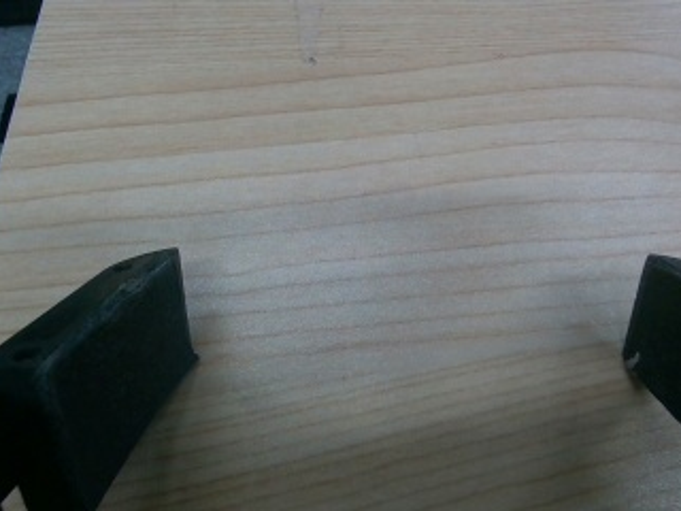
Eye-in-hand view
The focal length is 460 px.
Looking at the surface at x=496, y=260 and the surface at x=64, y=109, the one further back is the surface at x=64, y=109.
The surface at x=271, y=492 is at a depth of 8.5 centimetres.
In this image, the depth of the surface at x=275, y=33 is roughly 13.7 centimetres.
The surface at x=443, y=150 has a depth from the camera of 11.7 centimetres.
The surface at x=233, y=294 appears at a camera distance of 10.2 centimetres.
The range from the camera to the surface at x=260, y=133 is 12.1 centimetres.
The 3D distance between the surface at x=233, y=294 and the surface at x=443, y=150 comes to 6.3 centimetres.
